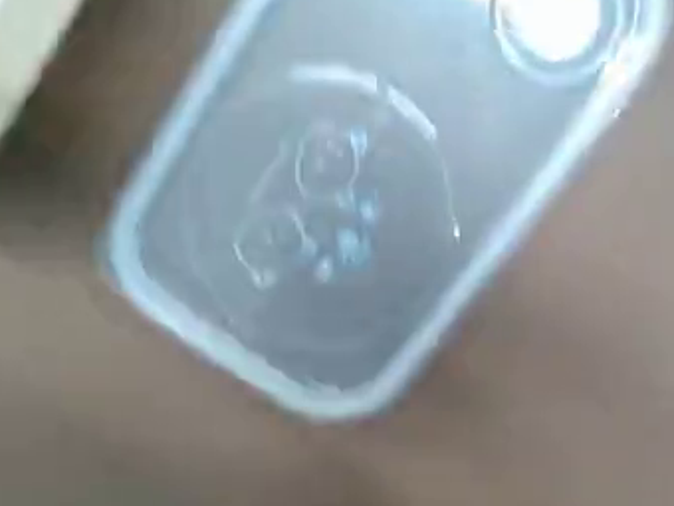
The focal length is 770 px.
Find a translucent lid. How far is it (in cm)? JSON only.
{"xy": [452, 16], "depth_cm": 23.8}
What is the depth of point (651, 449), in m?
0.28
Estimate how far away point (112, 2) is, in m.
0.24
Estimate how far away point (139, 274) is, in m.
0.26
